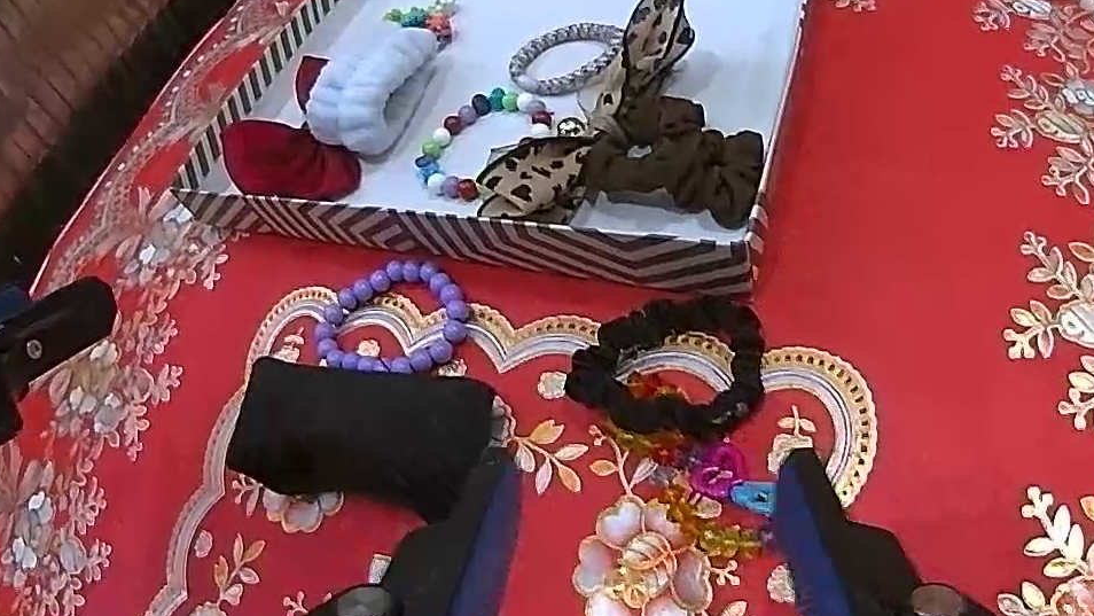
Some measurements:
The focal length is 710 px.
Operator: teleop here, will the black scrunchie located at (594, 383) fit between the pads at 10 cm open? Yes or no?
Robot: Yes.
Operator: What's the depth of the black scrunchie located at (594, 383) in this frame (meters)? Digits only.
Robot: 0.242
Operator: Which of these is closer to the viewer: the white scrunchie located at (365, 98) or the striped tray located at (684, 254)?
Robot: striped tray
